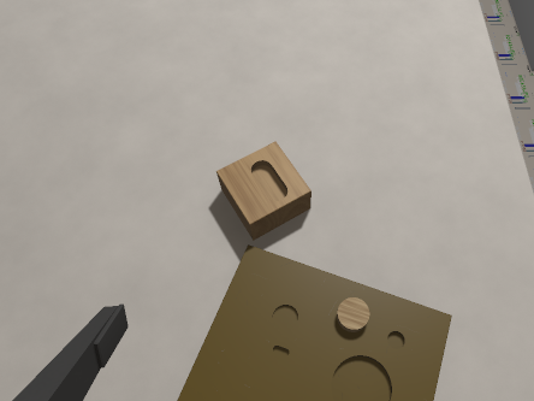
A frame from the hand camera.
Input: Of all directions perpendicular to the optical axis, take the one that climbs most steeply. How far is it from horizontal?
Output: ~28 degrees.
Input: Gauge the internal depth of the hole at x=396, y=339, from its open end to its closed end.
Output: ~0.2 inches.
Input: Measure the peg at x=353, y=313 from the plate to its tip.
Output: ~0.4 inches.
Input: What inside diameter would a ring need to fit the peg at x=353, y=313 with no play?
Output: ~1.1 inches.
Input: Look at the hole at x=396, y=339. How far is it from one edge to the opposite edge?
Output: ~0.6 inches.
